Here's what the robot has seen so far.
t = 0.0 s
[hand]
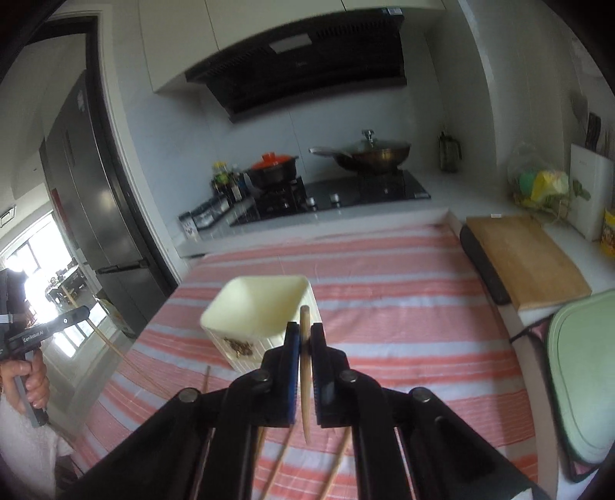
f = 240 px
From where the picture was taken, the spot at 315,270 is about 59.9cm away.
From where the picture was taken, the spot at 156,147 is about 77.7cm away.
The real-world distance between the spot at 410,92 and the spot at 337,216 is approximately 80.2cm.
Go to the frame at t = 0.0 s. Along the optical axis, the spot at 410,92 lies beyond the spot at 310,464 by 59.6cm.
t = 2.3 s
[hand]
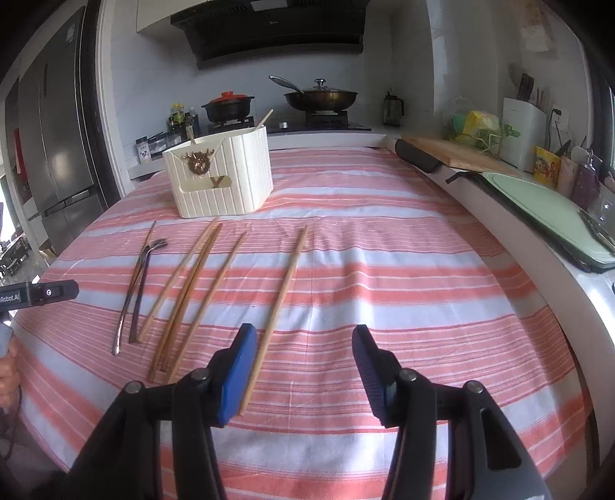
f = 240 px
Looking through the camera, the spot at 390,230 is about 29.1cm away.
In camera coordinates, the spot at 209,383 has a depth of 7.0cm.
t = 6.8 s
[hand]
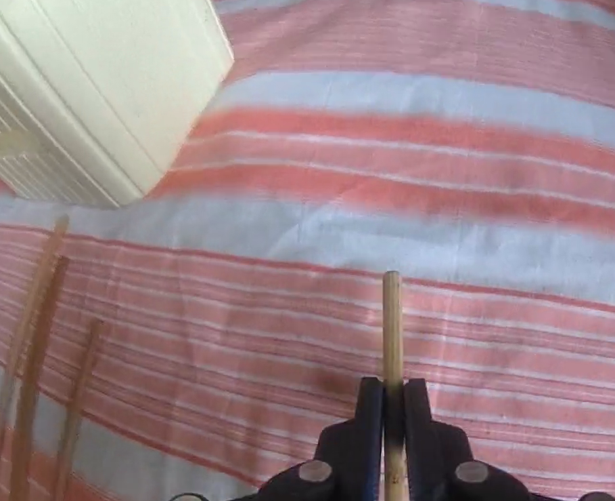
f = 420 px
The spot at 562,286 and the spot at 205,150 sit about 17.2cm from each other.
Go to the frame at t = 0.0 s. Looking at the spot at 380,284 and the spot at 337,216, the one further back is the spot at 337,216.
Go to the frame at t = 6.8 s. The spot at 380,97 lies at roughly 18.7cm from the camera.
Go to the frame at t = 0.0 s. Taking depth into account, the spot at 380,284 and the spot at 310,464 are 37.1cm apart.
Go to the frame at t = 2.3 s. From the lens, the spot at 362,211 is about 33.3cm away.
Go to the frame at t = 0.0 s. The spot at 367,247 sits 61.8cm from the camera.
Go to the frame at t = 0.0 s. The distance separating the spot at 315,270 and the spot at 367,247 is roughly 15.6cm.
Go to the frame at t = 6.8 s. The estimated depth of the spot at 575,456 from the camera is 10.0cm.
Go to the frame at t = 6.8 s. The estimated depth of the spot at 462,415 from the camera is 11.8cm.
